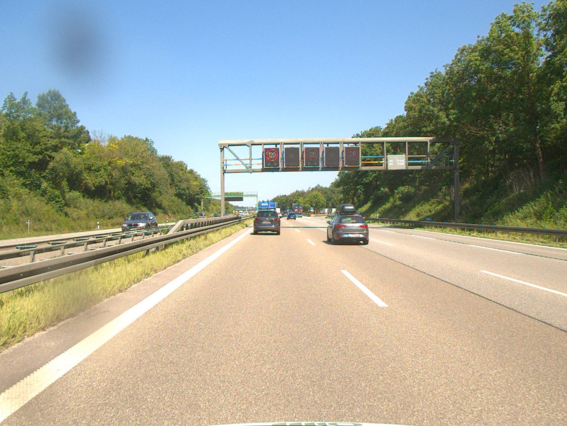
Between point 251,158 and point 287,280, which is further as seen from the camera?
point 251,158

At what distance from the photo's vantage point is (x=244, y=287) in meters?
11.6

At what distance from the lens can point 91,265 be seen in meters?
11.1

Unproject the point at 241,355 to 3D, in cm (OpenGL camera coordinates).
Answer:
(-45, -144, -609)

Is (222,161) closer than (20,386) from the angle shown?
No

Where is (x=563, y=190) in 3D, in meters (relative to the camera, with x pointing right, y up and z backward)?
(19.65, 1.50, -39.97)

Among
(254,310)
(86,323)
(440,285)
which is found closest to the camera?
(86,323)

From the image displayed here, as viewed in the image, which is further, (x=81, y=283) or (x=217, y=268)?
(x=217, y=268)

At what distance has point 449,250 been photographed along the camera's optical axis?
22505mm

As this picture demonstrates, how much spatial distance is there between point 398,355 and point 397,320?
2031 mm

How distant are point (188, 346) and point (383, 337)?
2.35 m

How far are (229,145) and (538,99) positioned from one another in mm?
27702

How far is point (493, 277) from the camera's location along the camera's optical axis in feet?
44.0

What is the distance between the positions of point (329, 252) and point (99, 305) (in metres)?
12.9

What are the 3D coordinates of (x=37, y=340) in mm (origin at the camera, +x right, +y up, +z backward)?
(-2898, -1424, -6758)

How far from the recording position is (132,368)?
5614 mm

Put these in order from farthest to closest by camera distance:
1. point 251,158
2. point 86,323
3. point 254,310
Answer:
point 251,158 → point 254,310 → point 86,323

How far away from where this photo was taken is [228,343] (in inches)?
262

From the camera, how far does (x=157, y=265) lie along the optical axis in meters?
14.5

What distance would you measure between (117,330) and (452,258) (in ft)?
44.3

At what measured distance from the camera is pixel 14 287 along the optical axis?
7.79 m

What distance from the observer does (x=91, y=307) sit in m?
8.80

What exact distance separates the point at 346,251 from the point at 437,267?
6414mm
